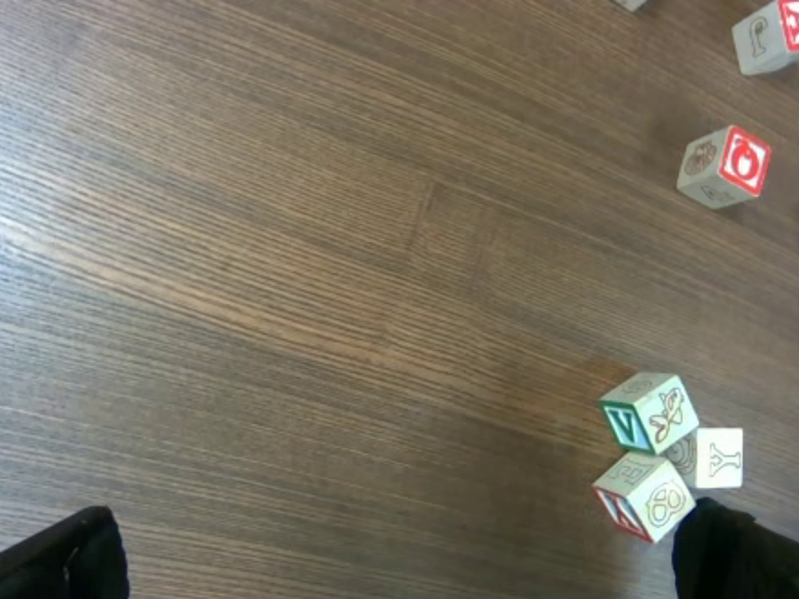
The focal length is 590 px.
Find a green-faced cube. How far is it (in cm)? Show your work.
Position in the image: (648, 410)
Opposite edges: (613, 431), (687, 394)
Size in pixels = √((687 − 613)² + (431 − 394)²) = 83 px
Physical size ≈ 4.0 cm
Depth = focal length × physical size / size in pixels = 590 × 4.0 / 83 = 28.4 cm
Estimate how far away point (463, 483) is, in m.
0.285
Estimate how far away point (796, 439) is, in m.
0.351
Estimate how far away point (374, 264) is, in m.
0.275
